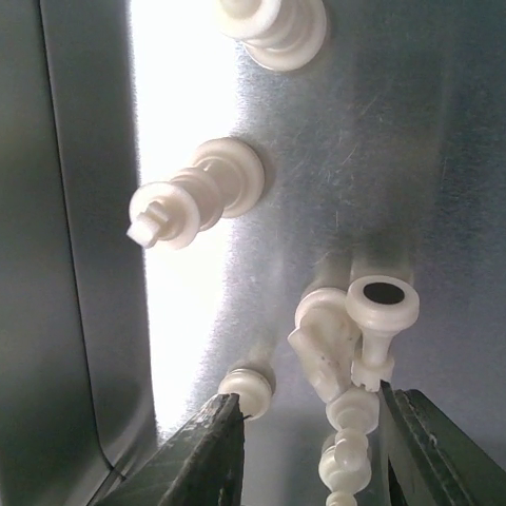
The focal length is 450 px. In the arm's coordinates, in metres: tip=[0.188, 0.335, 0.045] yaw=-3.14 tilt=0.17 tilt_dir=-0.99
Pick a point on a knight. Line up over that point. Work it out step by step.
Knight: pixel (320, 343)
Where the gripper would land: (322, 405)
Gap right in the picture: about -0.001 m
Gap up in the picture: about 0.011 m
Picture right, in the arm's axes = (cos(yaw), sin(yaw)) = (cos(-3.14), sin(-3.14)) = (-1.000, -0.002)
Picture up, in the arm's axes = (-sin(yaw), cos(yaw)) = (0.002, -1.000)
Move = gap right * picture right + gap up * picture up = -0.001 * (-1.000, -0.002) + 0.011 * (0.002, -1.000) = (0.001, -0.011) m
New position = tip + move = (0.188, 0.335) + (0.001, -0.011) = (0.189, 0.324) m
Distance to move = sqrt(0.001^2 + (-0.011)^2) = 0.011 m
Already lined up (within 0.02 m)? 0.011 < 0.02, so yes
